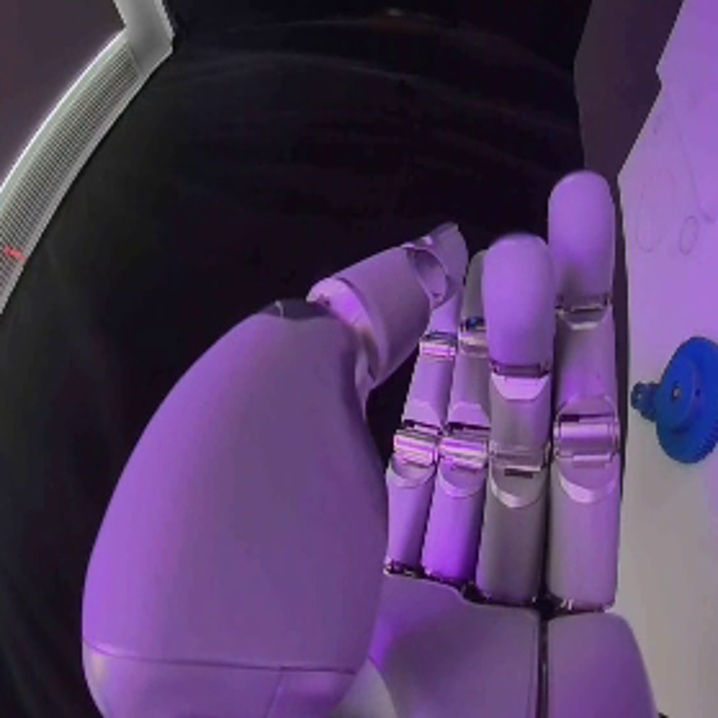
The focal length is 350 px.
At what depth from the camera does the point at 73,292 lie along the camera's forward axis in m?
0.869

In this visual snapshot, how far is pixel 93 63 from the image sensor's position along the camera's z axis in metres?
1.011

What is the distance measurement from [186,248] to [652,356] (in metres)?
0.983

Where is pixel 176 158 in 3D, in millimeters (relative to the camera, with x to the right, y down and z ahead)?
(-601, -536, 997)

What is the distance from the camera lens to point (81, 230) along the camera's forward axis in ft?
3.113

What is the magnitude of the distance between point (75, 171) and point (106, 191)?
0.285 m

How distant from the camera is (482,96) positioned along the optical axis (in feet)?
3.280

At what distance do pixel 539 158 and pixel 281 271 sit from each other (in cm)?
79.4

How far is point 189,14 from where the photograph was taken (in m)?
1.164

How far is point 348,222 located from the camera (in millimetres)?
856

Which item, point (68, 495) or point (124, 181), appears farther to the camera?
point (124, 181)

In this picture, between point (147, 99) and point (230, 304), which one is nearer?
point (230, 304)

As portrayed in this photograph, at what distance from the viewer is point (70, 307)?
850 millimetres

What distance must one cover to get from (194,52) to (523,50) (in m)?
1.352

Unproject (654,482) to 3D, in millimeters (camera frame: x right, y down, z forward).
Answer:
(186, 61, 168)

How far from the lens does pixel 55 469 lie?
70.4 cm

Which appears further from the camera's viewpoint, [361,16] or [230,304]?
[361,16]

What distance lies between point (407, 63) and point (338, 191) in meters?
0.538

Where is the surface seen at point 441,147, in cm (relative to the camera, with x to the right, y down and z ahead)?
(23.7, -48.6, 92.6)

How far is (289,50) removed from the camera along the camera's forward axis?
3.714 feet

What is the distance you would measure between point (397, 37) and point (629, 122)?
3.750 feet
